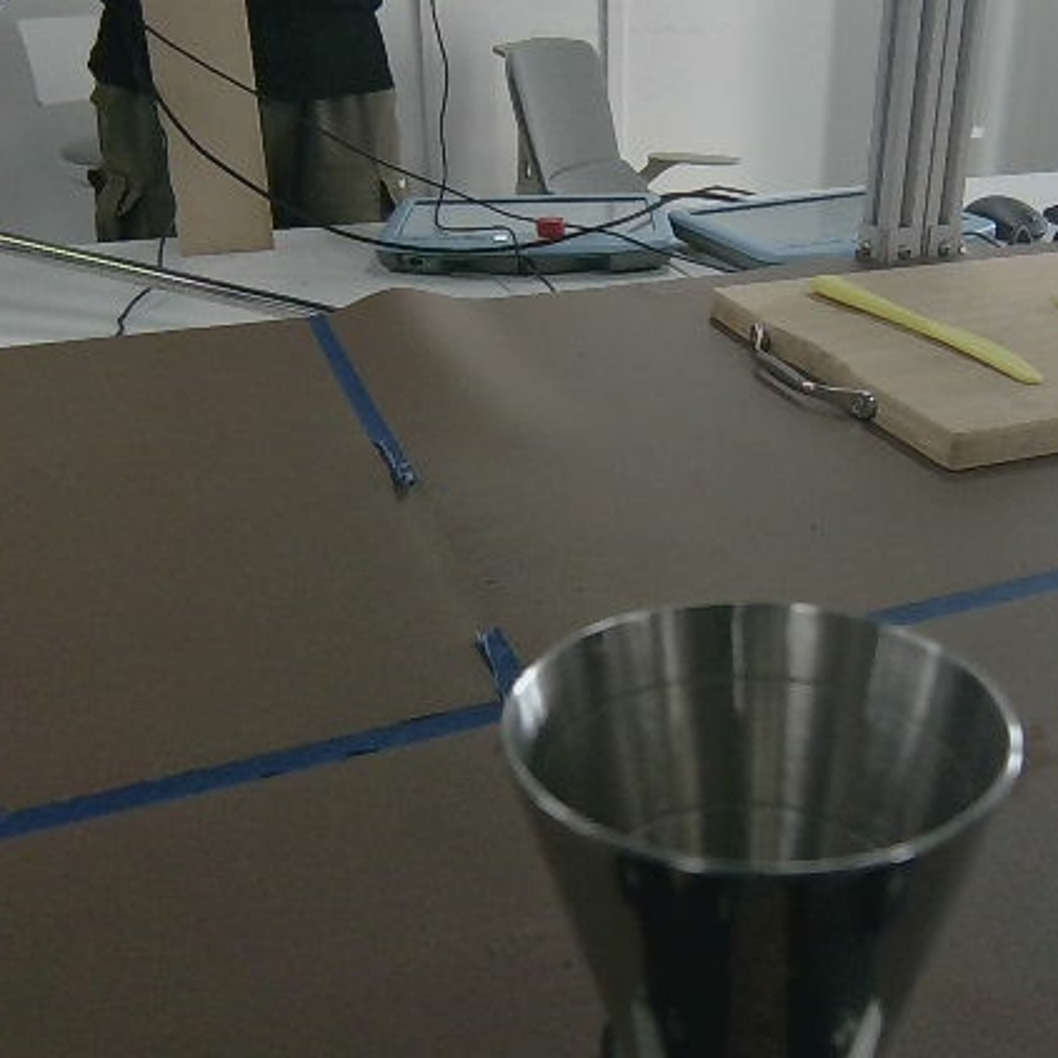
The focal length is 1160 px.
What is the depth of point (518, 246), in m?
1.130
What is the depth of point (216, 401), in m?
0.552
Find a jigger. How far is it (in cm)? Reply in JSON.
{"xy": [759, 784], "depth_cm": 20.8}
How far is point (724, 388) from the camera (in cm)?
57.3
